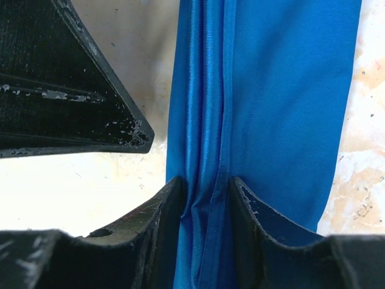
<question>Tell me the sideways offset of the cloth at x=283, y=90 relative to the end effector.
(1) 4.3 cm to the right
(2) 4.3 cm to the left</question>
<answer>1</answer>
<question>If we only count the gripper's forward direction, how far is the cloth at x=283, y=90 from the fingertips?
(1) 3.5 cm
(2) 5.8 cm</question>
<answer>1</answer>
